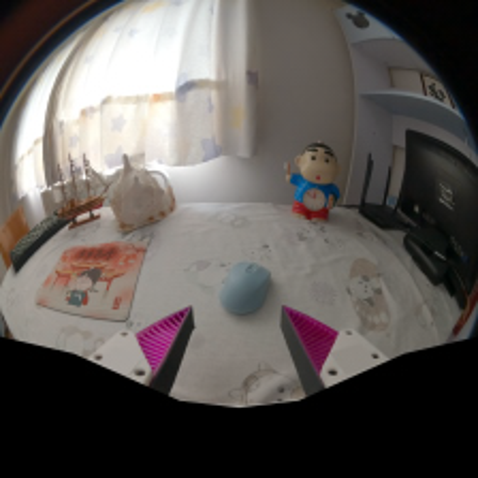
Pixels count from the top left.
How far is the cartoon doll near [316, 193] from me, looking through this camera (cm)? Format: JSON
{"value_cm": 45.8}
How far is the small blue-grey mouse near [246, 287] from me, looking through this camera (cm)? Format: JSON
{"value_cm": 24.8}
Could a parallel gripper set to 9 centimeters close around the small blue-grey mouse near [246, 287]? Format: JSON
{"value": true}
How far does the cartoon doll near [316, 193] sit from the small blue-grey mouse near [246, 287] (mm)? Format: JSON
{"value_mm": 343}
